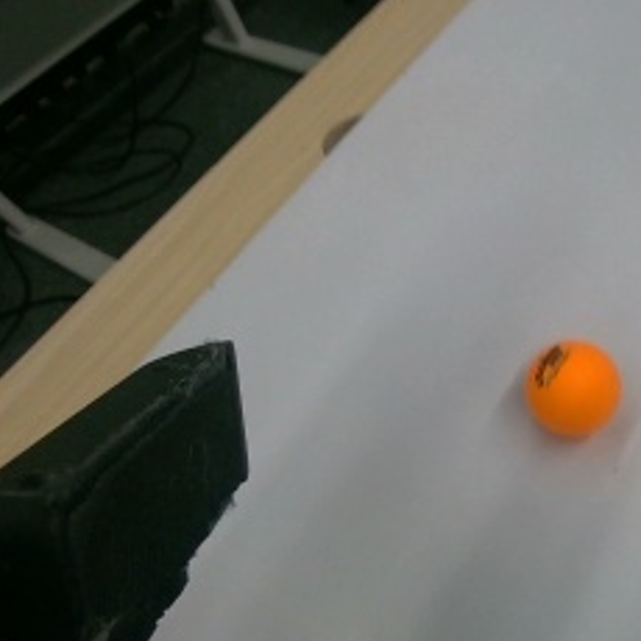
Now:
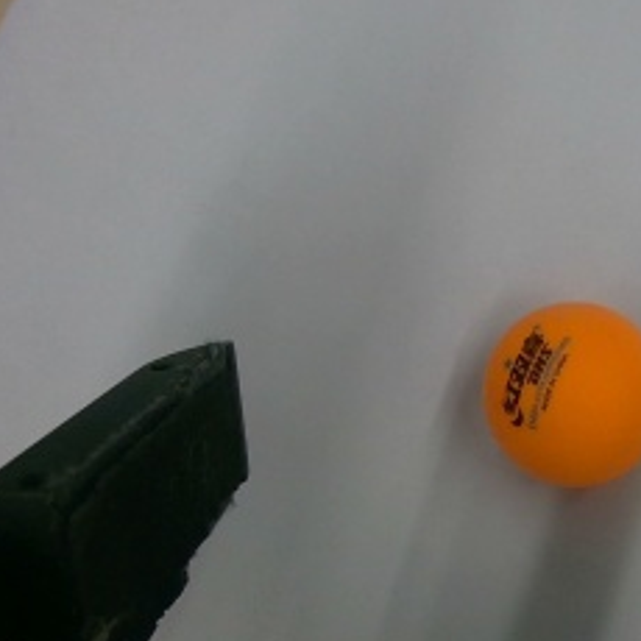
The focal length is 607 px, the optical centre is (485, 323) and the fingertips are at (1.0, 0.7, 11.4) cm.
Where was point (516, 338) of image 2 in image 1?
[547, 349]
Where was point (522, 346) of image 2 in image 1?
[549, 351]
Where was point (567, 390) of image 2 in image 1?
[566, 372]
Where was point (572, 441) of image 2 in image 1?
[565, 397]
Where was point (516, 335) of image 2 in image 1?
[547, 348]
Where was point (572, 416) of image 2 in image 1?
[568, 384]
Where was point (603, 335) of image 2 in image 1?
[590, 352]
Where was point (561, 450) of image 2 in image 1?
[559, 402]
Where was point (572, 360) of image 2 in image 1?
[571, 360]
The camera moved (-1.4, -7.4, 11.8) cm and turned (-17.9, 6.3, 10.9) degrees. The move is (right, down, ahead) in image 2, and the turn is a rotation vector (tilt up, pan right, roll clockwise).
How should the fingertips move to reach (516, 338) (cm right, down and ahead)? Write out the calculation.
Same point in image 1: (547, 349)
Lens distortion: small
With the camera's turn undone = (547, 349) rotated by (17.9, -6.3, -10.9) degrees = (466, 150)
Parallax in y = 150 - 338 = -188 px
Pixels from centre = 150 - 323 = -173 px
Depth = (focal length * move down - pixels from centre * move ahead) / parallax = (607 * (-7.4) - (-173) * 11.8) / (-188) = (-4491.8 - (-2041.4)) / (-188) = -2450.4 / (-188) = 13.0 cm
Right of the camera = (x - centre x) * depth / focal length = (516 - 485) * 13.0 / 607 = 0.7 cm
Down from the camera = (y - centre y) * depth / focal length = (338 - 323) * 13.0 / 607 = 0.3 cm
Offset = (right, down, depth) - fingertips = (0.7, 0.3, 13.0) - (1.0, 0.7, 11.4) = (-0.3, -0.4, 1.6) cm
If I closed now, would that point be between the fingertips? no
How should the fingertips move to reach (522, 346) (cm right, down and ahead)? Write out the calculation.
Same point in image 1: (549, 351)
Lens distortion: small
With the camera's turn undone = (549, 351) rotated by (17.9, -6.3, -10.9) degrees = (469, 152)
Parallax in y = 152 - 346 = -194 px
Pixels from centre = 152 - 323 = -171 px
Depth = (focal length * move down - pixels from centre * move ahead) / parallax = (607 * (-7.4) - (-171) * 11.8) / (-194) = (-4491.8 - (-2017.8)) / (-194) = -2474 / (-194) = 12.8 cm
Right of the camera = (x - centre x) * depth / focal length = (522 - 485) * 12.8 / 607 = 0.8 cm
Down from the camera = (y - centre y) * depth / focal length = (346 - 323) * 12.8 / 607 = 0.5 cm
Offset = (right, down, depth) - fingertips = (0.8, 0.5, 12.8) - (1.0, 0.7, 11.4) = (-0.2, -0.2, 1.4) cm
If I closed now, would that point be between the fingertips? maybe
